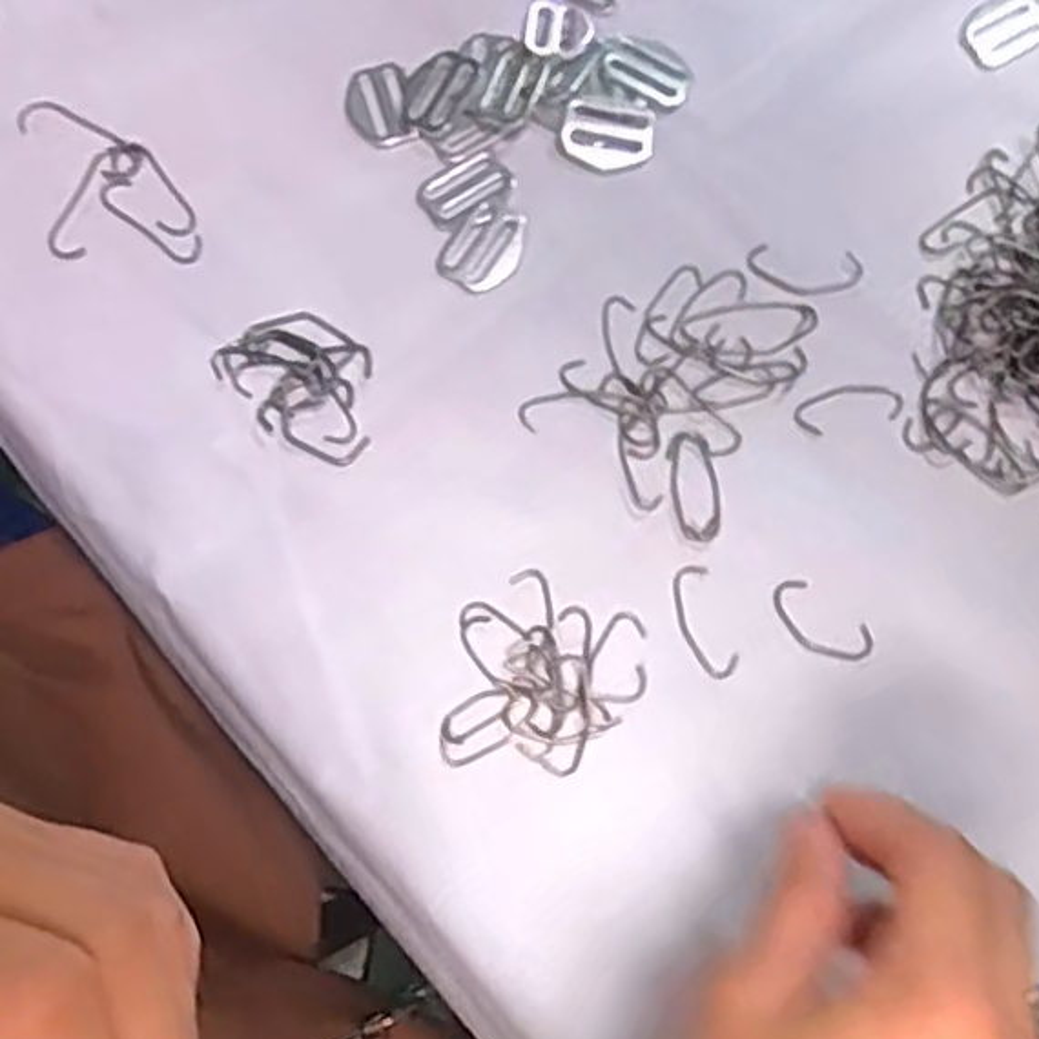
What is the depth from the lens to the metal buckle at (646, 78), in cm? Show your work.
Edges: (605, 48), (688, 93)
Real size parallel to the image plane ≈ 3.4 cm
Size in pixels = √((688 - 605)² + (93 - 48)²) = 94 px
Focal length ≈ 1080 px
Depth = focal length · real size / size in pixels = 1080 · 3.4 / 94 = 39.1 cm
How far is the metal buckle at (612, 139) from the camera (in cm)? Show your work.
Edges: (558, 135), (654, 135)
Real size parallel to the image plane ≈ 3.4 cm
Size in pixels = 654 - 558 = 96 px
Depth = focal length · real size / size in pixels = 1080 · 3.4 / 96 = 38.2 cm
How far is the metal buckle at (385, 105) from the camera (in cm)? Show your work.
Edges: (370, 66), (386, 149)
Real size parallel to the image plane ≈ 3.0 cm
Size in pixels = √((386 - 370)² + (149 - 66)²) = 85 px
Depth = focal length · real size / size in pixels = 1080 · 3.0 / 85 = 38.1 cm
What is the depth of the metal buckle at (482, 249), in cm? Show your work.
Edges: (509, 209), (463, 290)
Real size parallel to the image plane ≈ 3.2 cm
Size in pixels = √((509 - 463)² + (290 - 209)²) = 93 px
Depth = focal length · real size / size in pixels = 1080 · 3.2 / 93 = 37.2 cm
